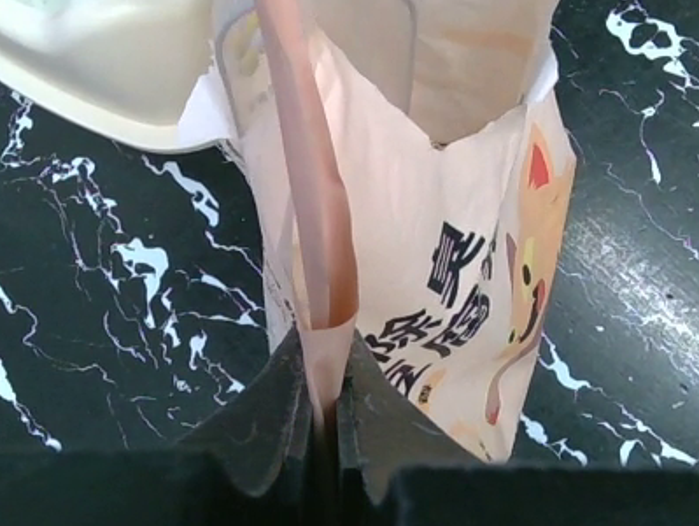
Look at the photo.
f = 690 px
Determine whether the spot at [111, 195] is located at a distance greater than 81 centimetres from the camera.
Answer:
No
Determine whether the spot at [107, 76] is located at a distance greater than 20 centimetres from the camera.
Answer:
Yes
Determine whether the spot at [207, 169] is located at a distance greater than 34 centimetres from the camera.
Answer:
Yes
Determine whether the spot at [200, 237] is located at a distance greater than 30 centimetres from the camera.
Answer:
Yes
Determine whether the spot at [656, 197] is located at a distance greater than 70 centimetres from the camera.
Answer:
No
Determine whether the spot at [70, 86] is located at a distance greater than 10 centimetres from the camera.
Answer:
Yes
